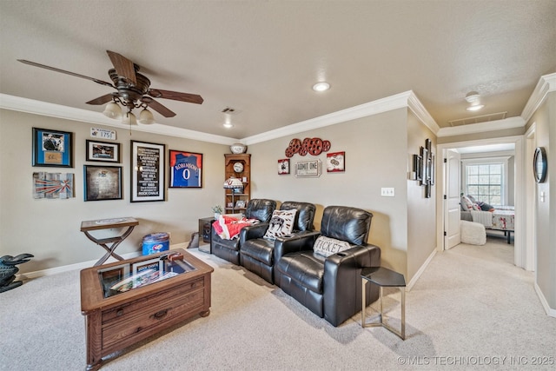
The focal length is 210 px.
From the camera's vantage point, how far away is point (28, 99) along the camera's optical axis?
2.80 metres

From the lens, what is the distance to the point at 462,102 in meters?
2.79

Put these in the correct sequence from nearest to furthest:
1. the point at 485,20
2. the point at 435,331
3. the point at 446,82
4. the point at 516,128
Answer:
the point at 485,20
the point at 435,331
the point at 446,82
the point at 516,128

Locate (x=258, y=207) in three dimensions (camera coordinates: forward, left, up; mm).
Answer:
(4020, 366, -407)

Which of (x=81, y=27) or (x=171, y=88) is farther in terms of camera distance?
(x=171, y=88)

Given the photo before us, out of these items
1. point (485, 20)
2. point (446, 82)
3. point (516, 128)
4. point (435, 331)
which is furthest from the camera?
point (516, 128)

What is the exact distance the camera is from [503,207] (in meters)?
6.13

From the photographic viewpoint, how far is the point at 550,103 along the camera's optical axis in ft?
7.03

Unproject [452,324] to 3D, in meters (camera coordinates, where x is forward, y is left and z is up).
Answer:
(2.00, -1.62, -1.29)

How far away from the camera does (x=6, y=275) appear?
8.39ft

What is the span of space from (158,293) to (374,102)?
3144 mm

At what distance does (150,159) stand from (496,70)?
4825mm

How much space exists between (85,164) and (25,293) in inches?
69.2

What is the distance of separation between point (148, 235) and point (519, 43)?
502 centimetres

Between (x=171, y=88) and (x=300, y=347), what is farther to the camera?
(x=171, y=88)

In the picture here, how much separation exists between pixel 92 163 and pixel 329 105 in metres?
3.71

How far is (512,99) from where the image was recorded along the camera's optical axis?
2.69 meters

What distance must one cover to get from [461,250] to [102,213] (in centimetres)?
656

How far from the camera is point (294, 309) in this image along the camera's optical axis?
7.29 ft

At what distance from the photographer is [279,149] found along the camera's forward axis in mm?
4270

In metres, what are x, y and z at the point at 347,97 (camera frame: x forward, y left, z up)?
(2.67, -0.86, 1.09)

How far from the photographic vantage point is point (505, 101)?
2748 mm

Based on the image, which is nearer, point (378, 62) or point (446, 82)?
point (378, 62)
